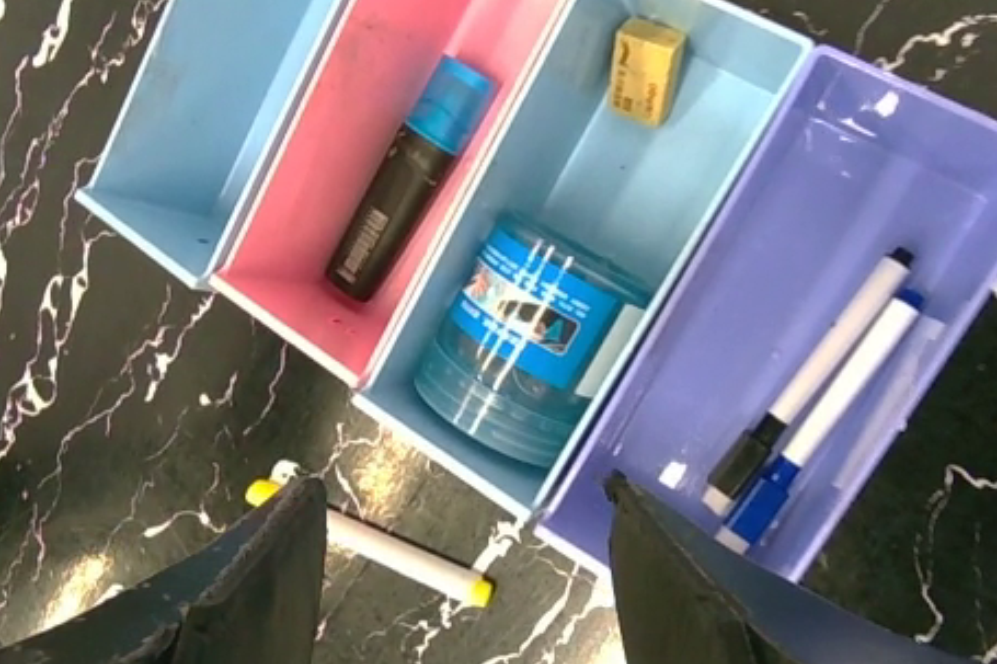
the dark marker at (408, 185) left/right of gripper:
left
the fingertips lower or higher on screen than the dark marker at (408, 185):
lower
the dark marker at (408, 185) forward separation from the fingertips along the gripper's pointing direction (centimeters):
20.7
